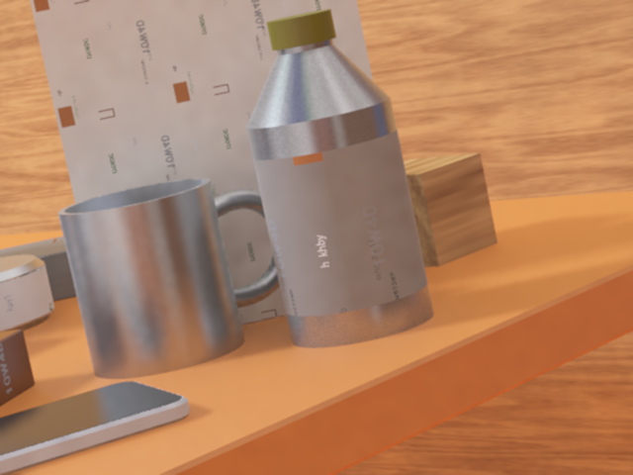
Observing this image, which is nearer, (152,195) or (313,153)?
(313,153)

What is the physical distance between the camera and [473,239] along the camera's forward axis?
43.33 inches

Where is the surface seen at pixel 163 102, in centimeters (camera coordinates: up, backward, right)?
(6.6, -101.0, -7.5)

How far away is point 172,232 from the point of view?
94.6cm

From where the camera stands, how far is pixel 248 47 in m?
1.01

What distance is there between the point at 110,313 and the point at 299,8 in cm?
18.0

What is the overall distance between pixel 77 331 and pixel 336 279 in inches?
9.29

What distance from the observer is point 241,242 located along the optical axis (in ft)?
3.36

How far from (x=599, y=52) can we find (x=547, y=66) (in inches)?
1.85

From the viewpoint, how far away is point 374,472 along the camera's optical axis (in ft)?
5.49

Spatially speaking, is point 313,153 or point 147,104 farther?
point 147,104

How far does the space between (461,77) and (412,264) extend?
1.922ft

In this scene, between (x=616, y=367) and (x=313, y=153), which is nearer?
(x=313, y=153)

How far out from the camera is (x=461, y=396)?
2.903ft

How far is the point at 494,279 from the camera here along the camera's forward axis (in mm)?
1013

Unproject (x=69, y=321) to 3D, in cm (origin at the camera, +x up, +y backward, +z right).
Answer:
(-4.7, -115.1, -13.7)

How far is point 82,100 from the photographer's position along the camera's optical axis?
3.301ft
